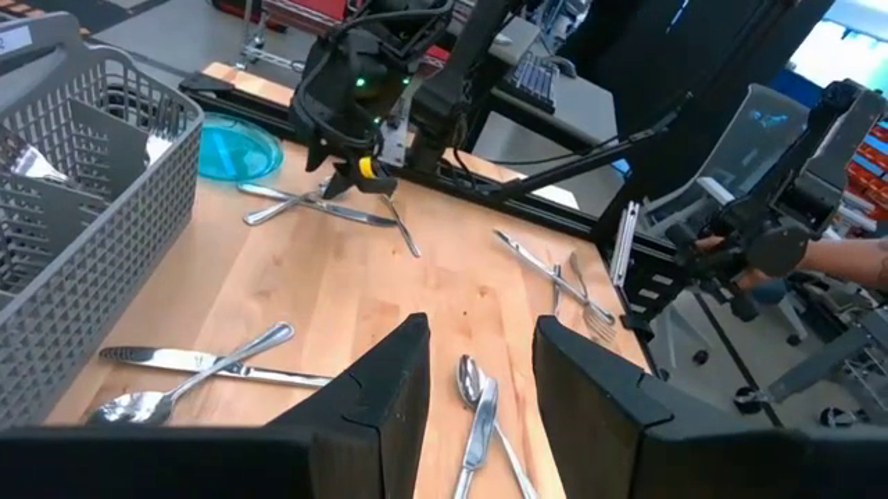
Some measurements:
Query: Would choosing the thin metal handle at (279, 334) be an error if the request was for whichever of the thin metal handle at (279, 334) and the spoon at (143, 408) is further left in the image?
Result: Yes.
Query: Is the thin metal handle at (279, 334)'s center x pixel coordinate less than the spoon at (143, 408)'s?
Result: No.
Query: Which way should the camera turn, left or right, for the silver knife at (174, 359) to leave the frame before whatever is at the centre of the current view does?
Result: Right.
